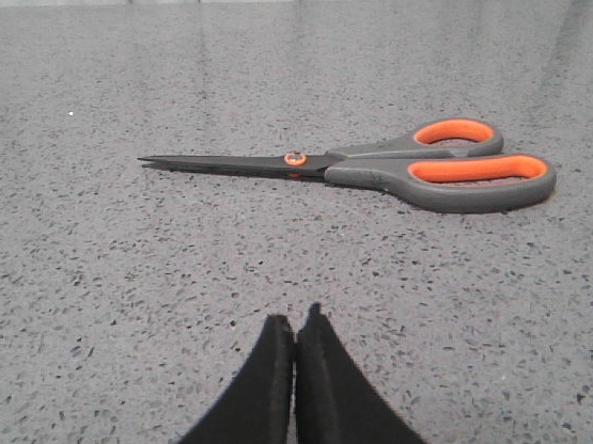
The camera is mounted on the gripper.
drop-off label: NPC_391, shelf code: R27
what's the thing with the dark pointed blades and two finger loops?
it's a pair of scissors.
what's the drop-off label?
NPC_391
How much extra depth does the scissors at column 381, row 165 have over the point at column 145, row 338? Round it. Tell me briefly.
7 centimeters more distance.
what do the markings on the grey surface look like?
it's covered in lots of small dark specks and spots.
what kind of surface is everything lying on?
it's a flat grey speckled surface that looks like stone.
